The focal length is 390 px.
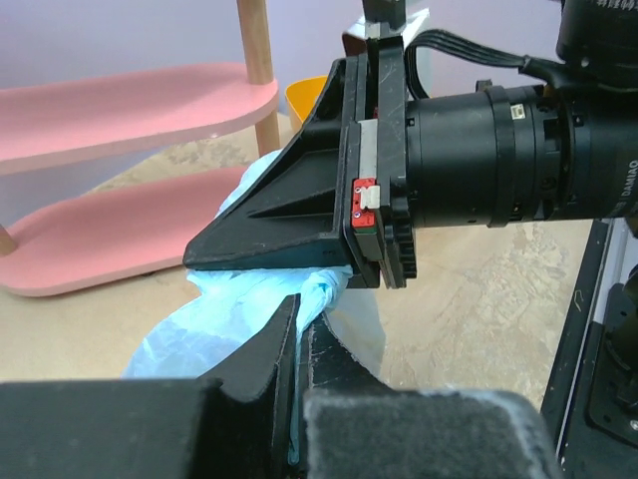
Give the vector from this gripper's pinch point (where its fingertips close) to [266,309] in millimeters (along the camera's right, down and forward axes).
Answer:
(-15, 2, 6)

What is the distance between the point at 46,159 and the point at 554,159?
1.344 ft

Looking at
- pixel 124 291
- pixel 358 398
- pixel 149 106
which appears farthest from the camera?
pixel 124 291

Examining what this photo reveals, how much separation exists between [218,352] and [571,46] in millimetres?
168

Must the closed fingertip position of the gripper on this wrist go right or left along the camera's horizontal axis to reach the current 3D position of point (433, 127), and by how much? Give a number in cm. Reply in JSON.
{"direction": "right", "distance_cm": 5.0}

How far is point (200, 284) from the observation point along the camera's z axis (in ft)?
0.561

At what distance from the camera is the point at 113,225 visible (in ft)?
1.743

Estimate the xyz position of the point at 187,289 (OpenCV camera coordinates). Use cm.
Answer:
(-17.1, 5.9, 48.3)

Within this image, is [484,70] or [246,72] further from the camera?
[484,70]

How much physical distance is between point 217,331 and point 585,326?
0.446 metres

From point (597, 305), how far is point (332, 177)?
448 mm

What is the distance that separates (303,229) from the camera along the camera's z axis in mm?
160

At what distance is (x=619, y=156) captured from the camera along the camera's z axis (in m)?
0.133

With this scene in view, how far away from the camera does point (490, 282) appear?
0.488 meters

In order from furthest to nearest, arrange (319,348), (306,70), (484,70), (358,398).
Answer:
(306,70), (484,70), (319,348), (358,398)

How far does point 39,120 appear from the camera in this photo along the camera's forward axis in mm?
401

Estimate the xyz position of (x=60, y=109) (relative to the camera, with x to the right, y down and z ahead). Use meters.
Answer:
(-0.288, -0.145, 0.418)

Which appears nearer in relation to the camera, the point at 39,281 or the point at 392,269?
the point at 392,269

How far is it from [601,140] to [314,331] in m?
0.118

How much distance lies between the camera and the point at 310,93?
66.6cm

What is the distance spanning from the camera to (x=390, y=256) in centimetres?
15.0

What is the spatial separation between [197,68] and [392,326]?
0.402 meters

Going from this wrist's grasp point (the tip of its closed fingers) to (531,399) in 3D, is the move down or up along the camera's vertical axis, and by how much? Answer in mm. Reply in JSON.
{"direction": "down", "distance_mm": 131}

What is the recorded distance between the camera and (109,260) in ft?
1.588

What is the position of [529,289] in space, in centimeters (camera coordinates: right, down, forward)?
(25.4, 5.9, 48.0)

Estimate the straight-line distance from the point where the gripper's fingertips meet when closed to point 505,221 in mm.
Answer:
88

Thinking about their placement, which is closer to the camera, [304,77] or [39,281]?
[39,281]
